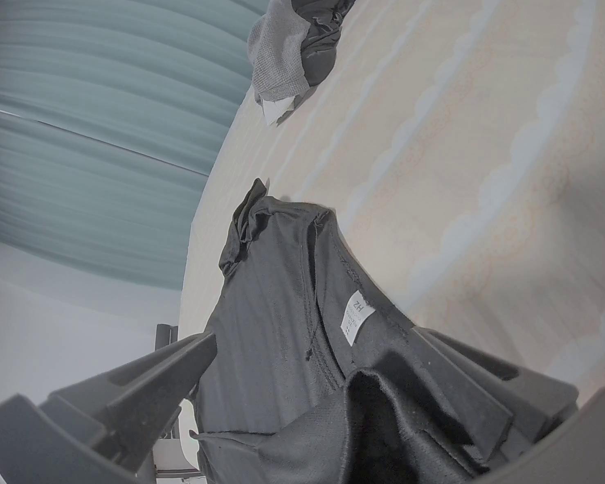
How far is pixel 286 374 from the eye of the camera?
17.8 cm

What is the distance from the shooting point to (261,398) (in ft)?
0.667

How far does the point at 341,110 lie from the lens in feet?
0.660

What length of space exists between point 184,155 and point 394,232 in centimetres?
169.6

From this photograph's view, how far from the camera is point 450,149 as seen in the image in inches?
3.95

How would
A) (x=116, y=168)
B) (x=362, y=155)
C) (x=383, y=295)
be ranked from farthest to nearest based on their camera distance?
1. (x=116, y=168)
2. (x=362, y=155)
3. (x=383, y=295)

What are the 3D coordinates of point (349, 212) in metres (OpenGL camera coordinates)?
(0.037, 0.023, -0.163)

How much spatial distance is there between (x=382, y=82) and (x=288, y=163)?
0.521 ft

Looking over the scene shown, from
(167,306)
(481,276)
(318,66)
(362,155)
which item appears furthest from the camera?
(167,306)

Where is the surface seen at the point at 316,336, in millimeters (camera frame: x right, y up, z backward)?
(11, -73, -158)

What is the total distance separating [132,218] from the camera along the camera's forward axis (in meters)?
1.608

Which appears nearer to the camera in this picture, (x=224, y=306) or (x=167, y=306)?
(x=224, y=306)

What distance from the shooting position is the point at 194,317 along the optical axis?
620mm

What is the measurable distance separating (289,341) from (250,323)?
94 millimetres

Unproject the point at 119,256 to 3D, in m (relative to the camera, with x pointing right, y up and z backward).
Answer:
(-1.918, -0.182, -1.808)

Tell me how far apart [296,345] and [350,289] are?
7.5cm

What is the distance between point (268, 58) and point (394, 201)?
27.4cm

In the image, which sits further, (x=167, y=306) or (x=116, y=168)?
(x=167, y=306)

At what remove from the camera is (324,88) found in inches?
9.58

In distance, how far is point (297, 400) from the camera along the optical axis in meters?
0.157

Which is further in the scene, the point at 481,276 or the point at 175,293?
the point at 175,293

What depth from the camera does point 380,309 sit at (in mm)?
121

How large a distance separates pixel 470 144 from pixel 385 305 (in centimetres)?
10.5
